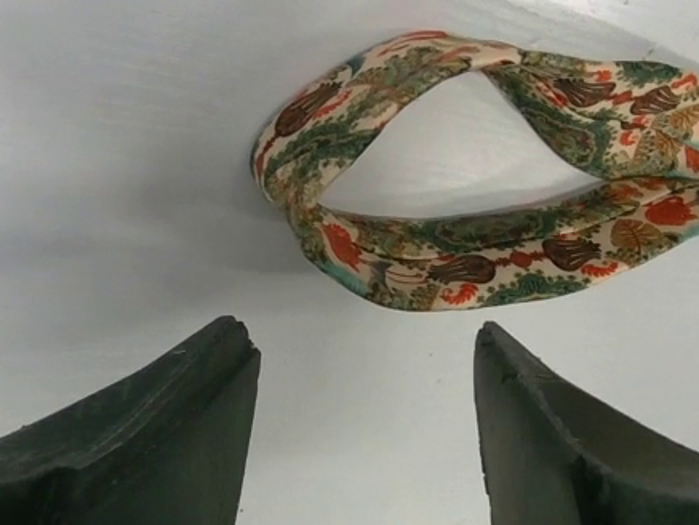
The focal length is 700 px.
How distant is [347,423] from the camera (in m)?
0.221

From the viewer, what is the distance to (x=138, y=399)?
99 mm

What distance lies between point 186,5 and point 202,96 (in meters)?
0.021

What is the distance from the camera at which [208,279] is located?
7.26 inches

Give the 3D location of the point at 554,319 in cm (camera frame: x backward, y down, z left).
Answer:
(-23.6, 2.0, -7.1)

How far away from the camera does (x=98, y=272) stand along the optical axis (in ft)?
0.569

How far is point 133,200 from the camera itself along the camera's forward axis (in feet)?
0.556

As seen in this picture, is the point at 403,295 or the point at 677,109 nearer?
the point at 403,295

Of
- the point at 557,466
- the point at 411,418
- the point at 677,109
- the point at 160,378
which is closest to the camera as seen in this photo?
the point at 557,466

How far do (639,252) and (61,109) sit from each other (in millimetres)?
170

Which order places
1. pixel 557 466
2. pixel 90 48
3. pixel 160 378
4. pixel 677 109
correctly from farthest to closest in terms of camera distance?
pixel 677 109, pixel 90 48, pixel 160 378, pixel 557 466

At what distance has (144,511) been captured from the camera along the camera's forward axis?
85mm

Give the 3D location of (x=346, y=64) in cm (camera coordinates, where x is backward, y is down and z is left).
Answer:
(-17.4, -5.0, 0.1)

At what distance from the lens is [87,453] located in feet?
0.259

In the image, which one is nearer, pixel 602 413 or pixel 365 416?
pixel 602 413

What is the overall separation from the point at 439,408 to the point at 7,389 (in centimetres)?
13.0

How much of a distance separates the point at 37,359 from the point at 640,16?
193 millimetres

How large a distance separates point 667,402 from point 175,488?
0.239m

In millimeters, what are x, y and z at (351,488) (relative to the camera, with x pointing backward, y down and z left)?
(-232, 75, -1)

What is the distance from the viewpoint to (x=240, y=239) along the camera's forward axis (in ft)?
0.602

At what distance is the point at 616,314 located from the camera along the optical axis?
0.247 metres

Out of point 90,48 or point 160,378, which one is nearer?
point 160,378

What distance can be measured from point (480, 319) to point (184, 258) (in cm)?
9.8
